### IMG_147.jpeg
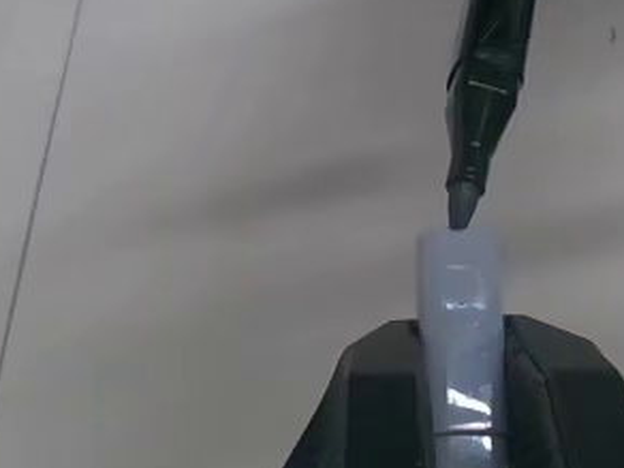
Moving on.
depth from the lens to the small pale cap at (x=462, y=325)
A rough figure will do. 0.09 m
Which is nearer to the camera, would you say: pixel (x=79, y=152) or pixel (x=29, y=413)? pixel (x=29, y=413)
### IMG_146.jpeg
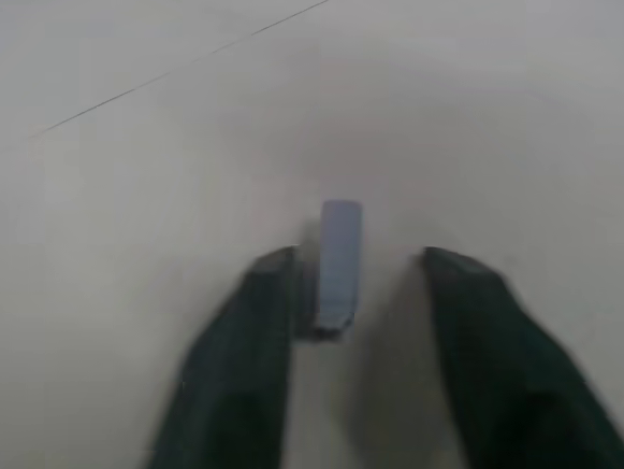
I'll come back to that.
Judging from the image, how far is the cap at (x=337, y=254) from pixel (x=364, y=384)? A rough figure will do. 0.03 m
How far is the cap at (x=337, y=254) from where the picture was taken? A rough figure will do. 0.09 m
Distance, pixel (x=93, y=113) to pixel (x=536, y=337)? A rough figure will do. 0.14 m
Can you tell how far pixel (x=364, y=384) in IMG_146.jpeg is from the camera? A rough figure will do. 0.09 m
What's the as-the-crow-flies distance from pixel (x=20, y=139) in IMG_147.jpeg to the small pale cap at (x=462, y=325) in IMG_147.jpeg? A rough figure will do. 0.28 m
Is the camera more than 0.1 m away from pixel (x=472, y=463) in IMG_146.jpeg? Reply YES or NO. NO
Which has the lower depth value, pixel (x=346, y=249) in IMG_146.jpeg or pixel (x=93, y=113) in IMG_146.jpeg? pixel (x=346, y=249) in IMG_146.jpeg
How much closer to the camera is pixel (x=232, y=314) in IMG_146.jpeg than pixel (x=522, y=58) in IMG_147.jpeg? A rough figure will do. 0.04 m
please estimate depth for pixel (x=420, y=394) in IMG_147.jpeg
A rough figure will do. 0.08 m
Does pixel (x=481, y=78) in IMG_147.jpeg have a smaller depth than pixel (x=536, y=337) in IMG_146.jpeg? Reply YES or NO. NO
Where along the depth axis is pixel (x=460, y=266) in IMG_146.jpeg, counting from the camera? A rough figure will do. 0.08 m
